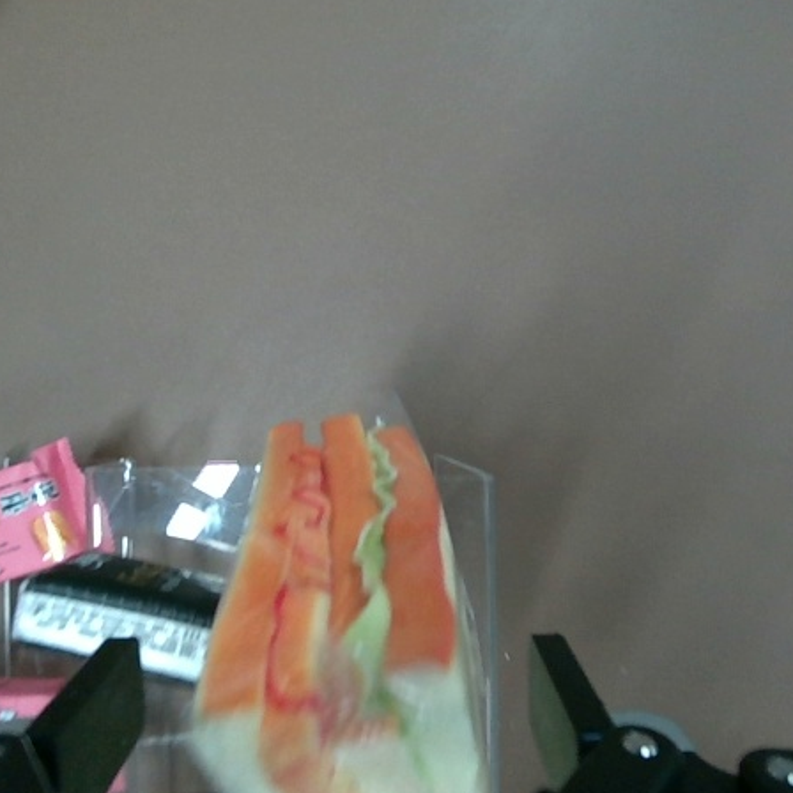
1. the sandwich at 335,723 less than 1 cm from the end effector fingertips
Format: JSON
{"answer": false}
